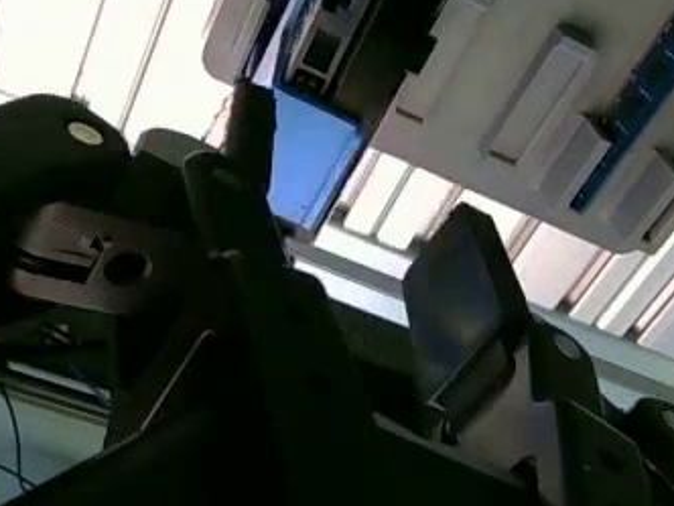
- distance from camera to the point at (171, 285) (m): 0.105
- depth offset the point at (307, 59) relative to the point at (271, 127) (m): 0.026
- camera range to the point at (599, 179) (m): 0.313
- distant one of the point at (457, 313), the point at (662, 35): point at (662, 35)
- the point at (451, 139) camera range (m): 0.328
